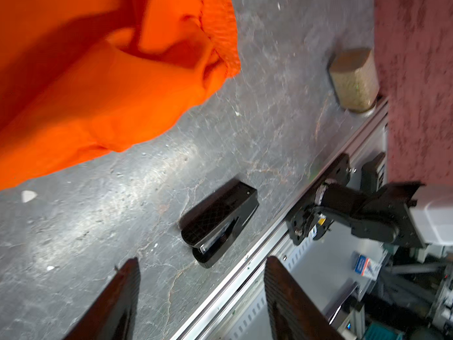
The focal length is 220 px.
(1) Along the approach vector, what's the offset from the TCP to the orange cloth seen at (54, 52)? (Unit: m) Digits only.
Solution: 0.112
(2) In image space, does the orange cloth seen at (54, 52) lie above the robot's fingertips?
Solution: yes
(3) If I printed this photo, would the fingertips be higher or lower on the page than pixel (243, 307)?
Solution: higher
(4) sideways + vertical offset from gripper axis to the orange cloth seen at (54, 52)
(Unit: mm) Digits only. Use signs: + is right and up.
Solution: (-105, 71)
